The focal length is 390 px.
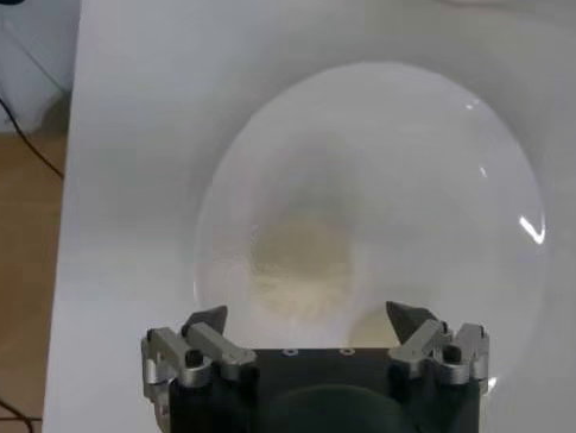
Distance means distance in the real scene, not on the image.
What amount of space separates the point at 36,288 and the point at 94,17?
0.947m

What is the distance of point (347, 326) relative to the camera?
333 mm

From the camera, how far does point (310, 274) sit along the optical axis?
323mm

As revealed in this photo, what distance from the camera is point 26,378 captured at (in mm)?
1013

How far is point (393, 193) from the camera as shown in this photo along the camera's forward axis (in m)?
0.334

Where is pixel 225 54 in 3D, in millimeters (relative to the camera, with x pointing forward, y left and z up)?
(304, 49, 125)

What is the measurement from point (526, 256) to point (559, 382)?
147mm

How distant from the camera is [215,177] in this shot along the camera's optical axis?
288 millimetres

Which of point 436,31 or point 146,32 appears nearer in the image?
point 146,32

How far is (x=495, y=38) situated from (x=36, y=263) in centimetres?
109.8

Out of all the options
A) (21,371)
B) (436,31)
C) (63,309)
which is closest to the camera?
(63,309)

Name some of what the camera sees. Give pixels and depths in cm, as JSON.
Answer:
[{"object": "plate", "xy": [443, 175], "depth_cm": 34.2}, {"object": "baozi", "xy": [301, 264], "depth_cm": 32.1}]

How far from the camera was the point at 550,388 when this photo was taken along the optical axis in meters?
0.388

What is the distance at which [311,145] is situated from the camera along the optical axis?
0.313 meters

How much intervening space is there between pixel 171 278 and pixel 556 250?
1.197 ft

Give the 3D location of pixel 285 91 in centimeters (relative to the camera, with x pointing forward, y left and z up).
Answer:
(31.5, 0.2, 10.0)

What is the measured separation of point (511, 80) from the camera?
0.361 meters

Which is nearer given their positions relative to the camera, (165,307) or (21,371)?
(165,307)
